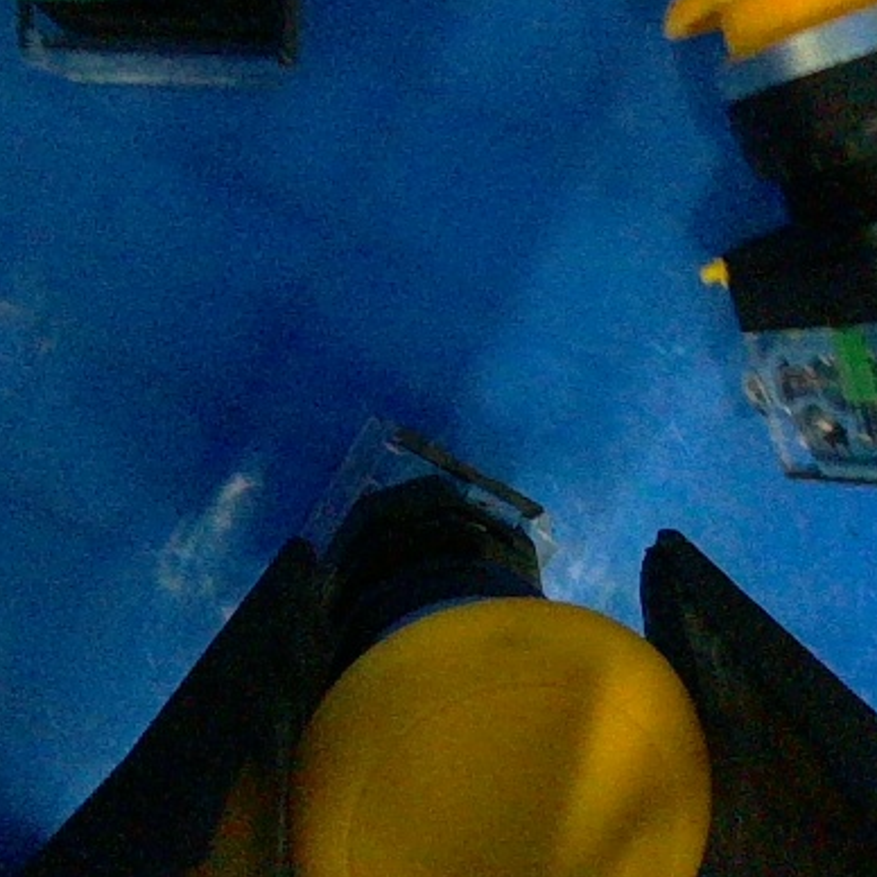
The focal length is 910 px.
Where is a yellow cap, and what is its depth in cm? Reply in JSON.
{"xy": [509, 747], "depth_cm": 7.1}
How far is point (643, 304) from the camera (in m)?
0.15
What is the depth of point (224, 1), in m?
0.10
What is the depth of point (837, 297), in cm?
12.2
